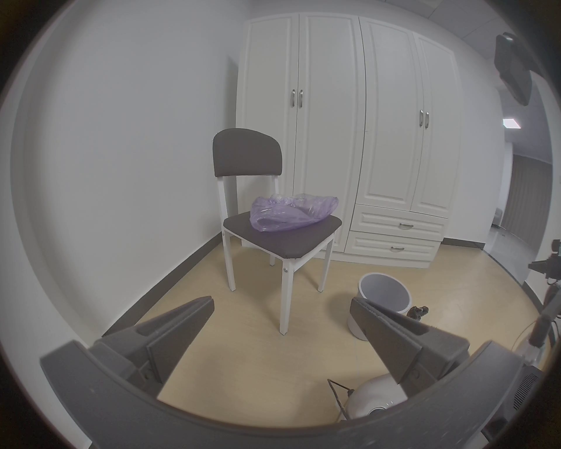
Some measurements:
Tell me how far into the scene pixel 253,177 sits, measured from the camera.
A) 12.8 centimeters B) 97.3 centimeters C) 49.5 centimeters D) 25.2 centimeters

B)

Depth estimate for pixel 392,257, please.
A) 95.8 centimeters B) 193.6 centimeters C) 391.2 centimeters D) 790.8 centimeters

A)

Taking depth into account, what's the distance between pixel 392,257 and pixel 401,290?
A) 23.9 centimeters B) 85.4 centimeters C) 55.9 centimeters D) 36.6 centimeters

C)

